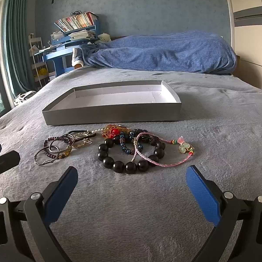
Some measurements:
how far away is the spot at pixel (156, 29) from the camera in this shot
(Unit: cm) Depth: 140 centimetres.
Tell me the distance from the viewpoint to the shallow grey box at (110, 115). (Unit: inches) It's 10 inches away.
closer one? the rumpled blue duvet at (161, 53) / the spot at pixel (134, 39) It's the rumpled blue duvet at (161, 53).
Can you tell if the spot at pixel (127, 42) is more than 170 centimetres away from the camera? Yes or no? No
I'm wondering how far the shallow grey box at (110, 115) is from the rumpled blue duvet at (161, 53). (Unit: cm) That's roughly 92 centimetres.
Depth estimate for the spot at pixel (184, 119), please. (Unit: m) Close to 0.26 metres.
